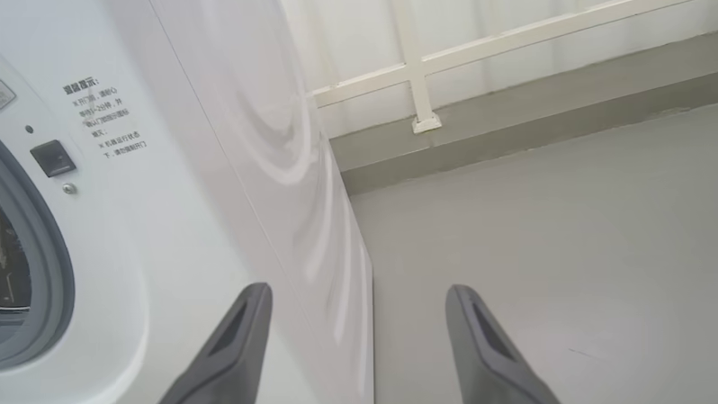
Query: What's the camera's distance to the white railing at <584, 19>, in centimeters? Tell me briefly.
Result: The camera sees the white railing at <584, 19> at a depth of 111.2 cm.
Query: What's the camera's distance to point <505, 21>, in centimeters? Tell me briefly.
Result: The camera sees point <505, 21> at a depth of 115.8 cm.
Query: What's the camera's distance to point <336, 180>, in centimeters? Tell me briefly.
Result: The camera sees point <336, 180> at a depth of 73.5 cm.
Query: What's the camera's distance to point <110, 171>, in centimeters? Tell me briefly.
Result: The camera sees point <110, 171> at a depth of 28.1 cm.
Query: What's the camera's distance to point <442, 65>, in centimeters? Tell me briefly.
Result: The camera sees point <442, 65> at a depth of 117.9 cm.
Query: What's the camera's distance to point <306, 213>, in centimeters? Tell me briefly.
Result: The camera sees point <306, 213> at a depth of 50.3 cm.
